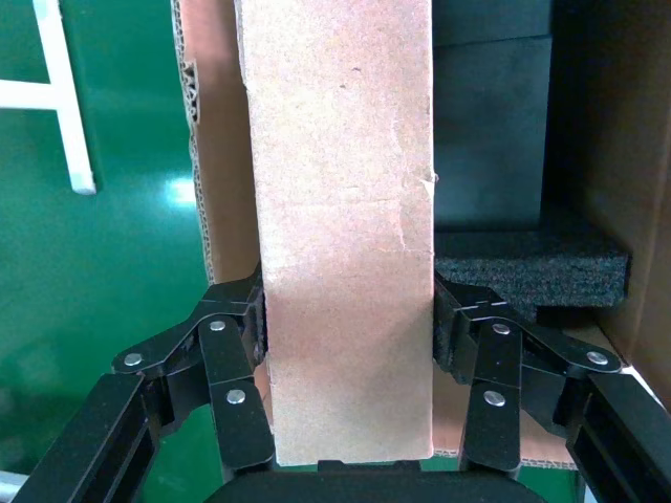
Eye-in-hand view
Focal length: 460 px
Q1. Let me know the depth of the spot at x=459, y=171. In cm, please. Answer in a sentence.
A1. The distance between the lens and the spot at x=459, y=171 is 45.4 cm.

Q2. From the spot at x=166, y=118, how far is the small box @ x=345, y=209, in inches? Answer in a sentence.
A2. As the crow flies, the spot at x=166, y=118 to the small box @ x=345, y=209 is 46.5 in.

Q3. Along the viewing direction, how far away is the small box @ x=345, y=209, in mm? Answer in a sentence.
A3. The depth of the small box @ x=345, y=209 is 141 mm.

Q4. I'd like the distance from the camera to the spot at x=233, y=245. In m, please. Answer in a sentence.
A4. From the viewpoint of this photo, the spot at x=233, y=245 is 0.283 m away.

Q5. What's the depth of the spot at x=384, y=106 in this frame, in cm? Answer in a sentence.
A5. The estimated depth of the spot at x=384, y=106 from the camera is 13.6 cm.

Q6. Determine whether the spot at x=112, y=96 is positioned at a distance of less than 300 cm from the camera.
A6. Yes

